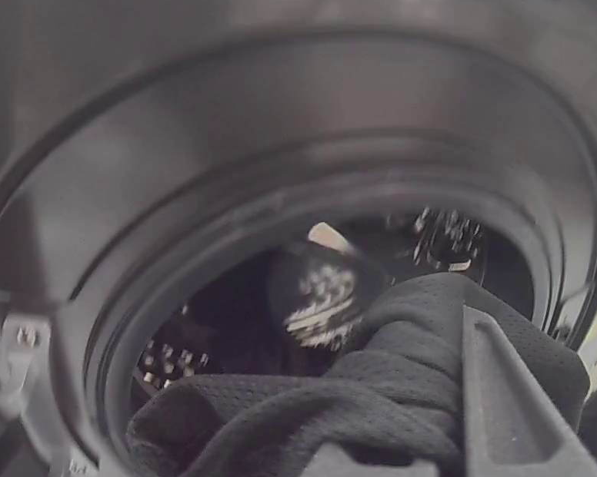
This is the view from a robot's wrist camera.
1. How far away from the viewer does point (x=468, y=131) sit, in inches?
7.4 in.
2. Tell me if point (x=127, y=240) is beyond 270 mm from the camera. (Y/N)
N
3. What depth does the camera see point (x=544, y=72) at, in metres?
That's 0.169 m.
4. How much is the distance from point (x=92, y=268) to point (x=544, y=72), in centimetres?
~23.9 cm
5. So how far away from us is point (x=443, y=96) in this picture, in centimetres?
About 17.4 cm.
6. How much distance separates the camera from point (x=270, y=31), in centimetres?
Maybe 13.7 cm.
